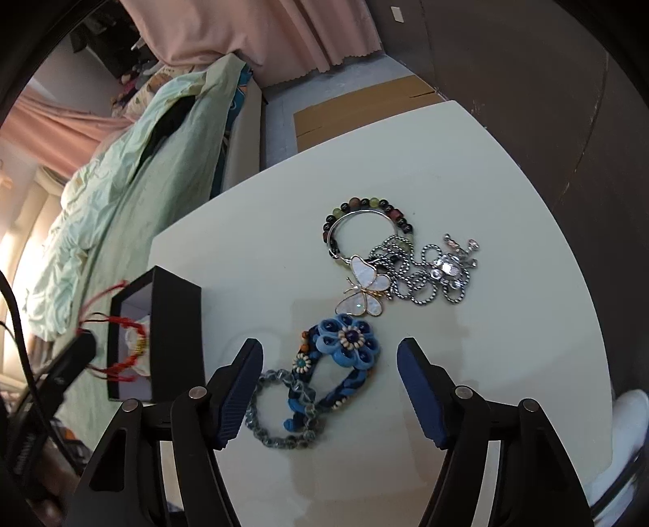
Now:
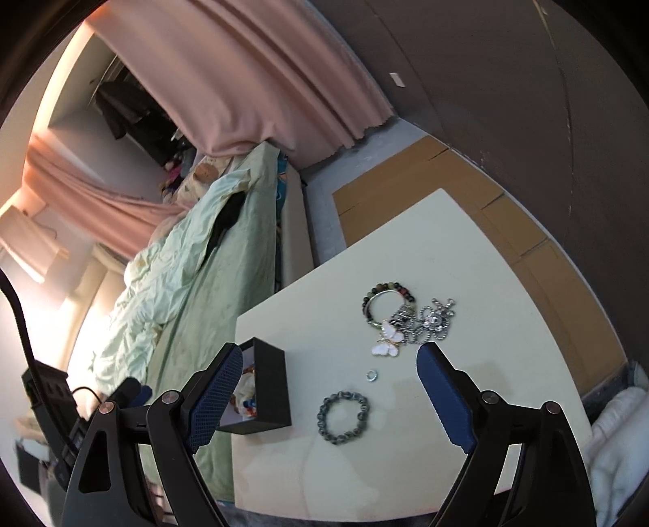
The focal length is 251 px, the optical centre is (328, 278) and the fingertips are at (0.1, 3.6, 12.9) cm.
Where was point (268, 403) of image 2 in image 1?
[167, 365]
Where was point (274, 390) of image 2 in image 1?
[179, 347]
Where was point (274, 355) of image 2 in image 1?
[184, 294]
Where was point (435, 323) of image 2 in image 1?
[450, 273]
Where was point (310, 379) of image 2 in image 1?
[237, 328]
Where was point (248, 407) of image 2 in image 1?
[140, 370]
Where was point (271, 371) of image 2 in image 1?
[177, 317]
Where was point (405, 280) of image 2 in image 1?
[397, 199]
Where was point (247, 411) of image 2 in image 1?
[137, 376]
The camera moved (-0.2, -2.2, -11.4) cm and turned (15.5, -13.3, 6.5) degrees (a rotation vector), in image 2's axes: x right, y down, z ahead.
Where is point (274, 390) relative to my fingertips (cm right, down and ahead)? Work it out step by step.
Same point in image 1: (179, 347)
Lens distortion: large, but it has little effect on this depth
Corrected for the turn = (179, 347) rotated by (-15.5, 13.3, -6.5) degrees = (249, 430)
Shift in y = 430 - 390 = 40 px
Pixels from centre = 430 - 278 = 152 px
Depth = (focal length * move down - pixels from centre * move ahead) / shift = (251 * (-2.2) - 152 * (-11.4)) / 40 = (-552.2 - (-1732.8)) / 40 = 1180.6 / 40 = 29.5 cm
Right of the camera: about -6.9 cm
Down from the camera: about 14.5 cm
Offset = (right, down, depth) - fingertips = (-6.9, 14.5, 29.5) - (0.1, 3.6, 12.9) = (-7.0, 10.9, 16.6) cm
Between the fingers? no
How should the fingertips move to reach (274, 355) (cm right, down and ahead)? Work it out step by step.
Same point in image 1: (184, 294)
Lens distortion: too large to triangulate
Depth: about 32.8 cm
Right of the camera: about -7.3 cm
Down from the camera: about 10.6 cm
Offset = (right, down, depth) - fingertips = (-7.3, 10.6, 32.8) - (0.1, 3.6, 12.9) = (-7.4, 7.0, 19.9) cm
Between the fingers? no
